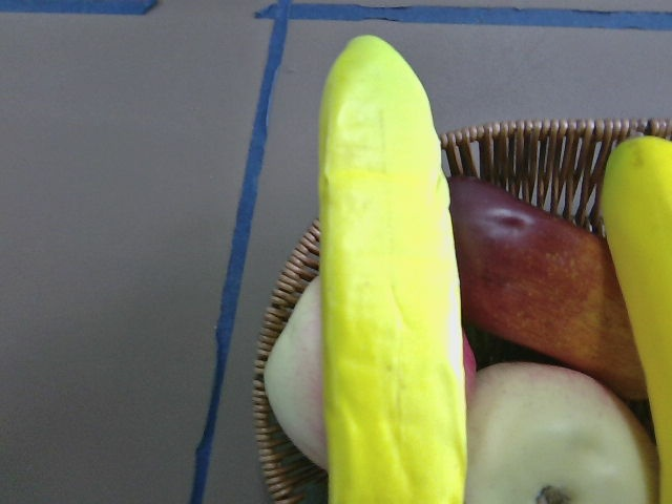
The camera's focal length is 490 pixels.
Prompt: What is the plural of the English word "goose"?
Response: Geese

Prompt: Order pixel [643, 316] and pixel [225, 473] by distance to the camera: which is closest?
Response: pixel [643, 316]

Prompt: Judging from the image, how far is pixel [225, 473] from the dark red fruit @ [536, 282]? In cm, please. Roughly is fine. Leave out the unit.
Response: 19

Prompt: Estimate how far from the lens the dark red fruit @ [536, 282] is. In cm, please. Roughly is fine. Leave out the unit.
Response: 18

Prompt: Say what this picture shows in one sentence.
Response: It shows a wicker basket of fruit on a gray surface, with a long yellow banana-like object in front.

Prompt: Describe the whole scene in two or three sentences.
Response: A brown wicker basket sits on a gray surface marked with strips of blue tape. In the basket are pale green fruits and a dark red one that looks like a mango. A long, wrinkled yellow object stands out in front, and another yellow one is partly visible at the right edge.

Prompt: Checking: how far is pixel [637, 333] from pixel [108, 407]? In cm, please. Roughly is fine. Leave out the unit.
Response: 27

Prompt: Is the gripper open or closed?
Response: I can't tell, because no gripper is clearly visible.

